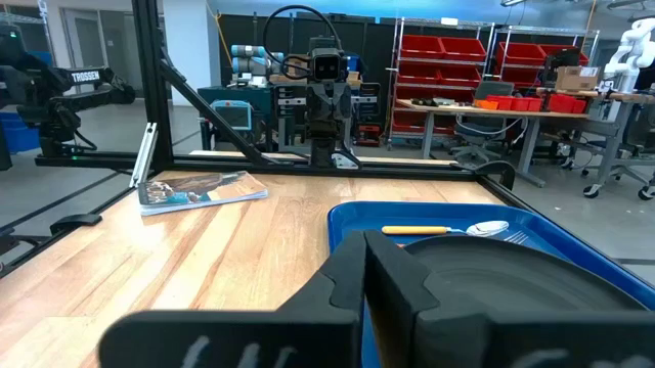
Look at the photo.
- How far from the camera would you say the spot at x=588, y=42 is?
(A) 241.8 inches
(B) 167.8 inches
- (B)
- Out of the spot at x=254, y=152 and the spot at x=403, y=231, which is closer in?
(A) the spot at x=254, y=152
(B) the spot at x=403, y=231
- (B)
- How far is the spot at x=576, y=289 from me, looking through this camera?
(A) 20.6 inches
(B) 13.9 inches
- (B)
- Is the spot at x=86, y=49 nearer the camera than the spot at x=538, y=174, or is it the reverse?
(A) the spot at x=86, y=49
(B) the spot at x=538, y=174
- (B)
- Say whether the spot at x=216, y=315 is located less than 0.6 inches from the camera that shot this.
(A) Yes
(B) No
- (B)
